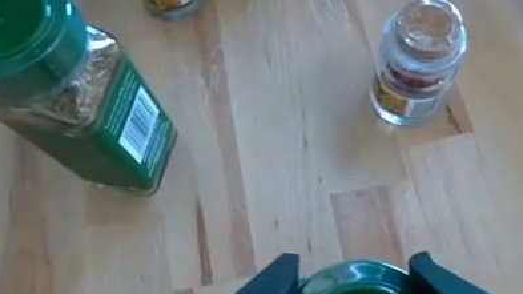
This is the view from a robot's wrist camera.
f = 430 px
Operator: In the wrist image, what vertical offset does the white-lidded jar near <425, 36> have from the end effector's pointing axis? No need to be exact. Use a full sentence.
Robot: From the hand camera's perspective, the white-lidded jar near <425, 36> is offset from the gripper centerline by 6 centimetres up.
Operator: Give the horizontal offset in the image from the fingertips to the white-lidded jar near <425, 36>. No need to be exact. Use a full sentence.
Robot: Taken left-right from the claw, the white-lidded jar near <425, 36> is located 4 centimetres to the right.
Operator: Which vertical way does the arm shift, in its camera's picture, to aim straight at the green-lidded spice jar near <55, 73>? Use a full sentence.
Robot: To be aimed dead at the green-lidded spice jar near <55, 73>, I should move in my camera view up.
